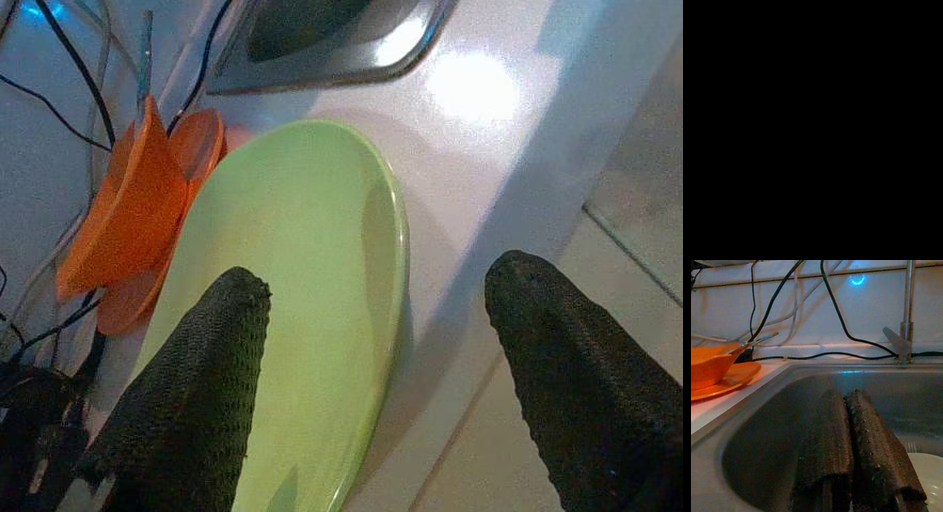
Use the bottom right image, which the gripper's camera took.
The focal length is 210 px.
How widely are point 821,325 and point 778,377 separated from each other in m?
0.191

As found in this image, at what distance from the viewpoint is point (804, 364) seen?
50.9 centimetres

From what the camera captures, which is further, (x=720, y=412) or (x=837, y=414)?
(x=720, y=412)

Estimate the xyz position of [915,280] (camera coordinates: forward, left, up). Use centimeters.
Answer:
(44.4, -21.9, 23.5)

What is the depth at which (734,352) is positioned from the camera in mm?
388

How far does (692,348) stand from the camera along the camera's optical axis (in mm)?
487

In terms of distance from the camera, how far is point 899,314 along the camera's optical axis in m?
0.468

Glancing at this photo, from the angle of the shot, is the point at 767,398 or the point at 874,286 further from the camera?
the point at 874,286

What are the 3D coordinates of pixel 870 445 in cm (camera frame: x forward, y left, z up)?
(6.2, -1.6, -1.8)

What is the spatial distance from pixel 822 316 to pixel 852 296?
0.286 ft

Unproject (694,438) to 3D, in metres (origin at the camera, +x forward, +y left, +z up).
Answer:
(0.240, 0.136, -0.058)

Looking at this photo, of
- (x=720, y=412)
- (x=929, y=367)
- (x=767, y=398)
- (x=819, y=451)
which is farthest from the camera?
(x=929, y=367)

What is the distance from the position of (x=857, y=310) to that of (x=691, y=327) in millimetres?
482

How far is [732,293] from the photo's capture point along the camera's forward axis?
0.559 meters

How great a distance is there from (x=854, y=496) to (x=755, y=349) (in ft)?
1.909

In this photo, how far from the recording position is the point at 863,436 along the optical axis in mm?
65

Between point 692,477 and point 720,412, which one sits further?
point 720,412

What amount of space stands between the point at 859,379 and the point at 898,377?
0.084 meters

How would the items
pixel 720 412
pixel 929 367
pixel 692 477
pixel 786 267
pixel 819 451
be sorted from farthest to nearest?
pixel 786 267 → pixel 929 367 → pixel 720 412 → pixel 692 477 → pixel 819 451

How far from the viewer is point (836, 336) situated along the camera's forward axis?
1.765 feet

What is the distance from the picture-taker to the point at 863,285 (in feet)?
1.550

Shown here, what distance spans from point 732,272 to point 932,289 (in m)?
0.477

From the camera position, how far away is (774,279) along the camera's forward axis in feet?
1.655
